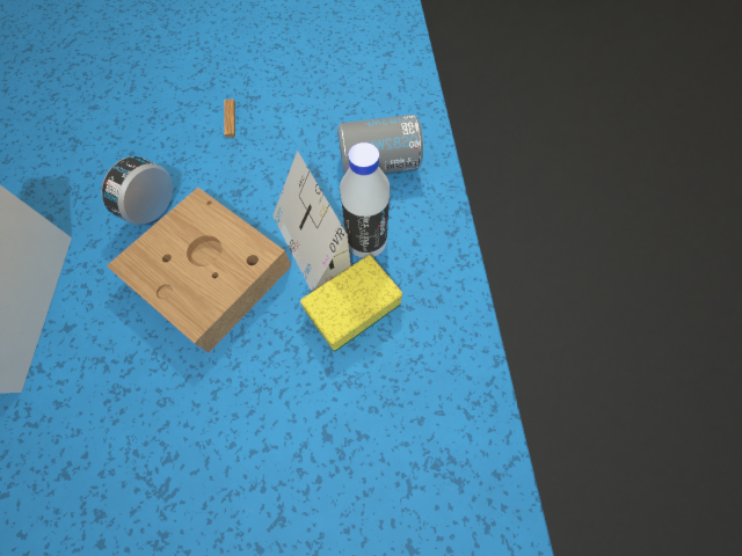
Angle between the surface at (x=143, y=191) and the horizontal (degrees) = 90
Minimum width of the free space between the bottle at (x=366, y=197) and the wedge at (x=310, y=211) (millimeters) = 13
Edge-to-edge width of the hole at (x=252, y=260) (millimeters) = 15
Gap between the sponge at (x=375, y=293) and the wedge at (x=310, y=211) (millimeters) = 6
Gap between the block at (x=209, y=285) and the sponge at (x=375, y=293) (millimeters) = 56
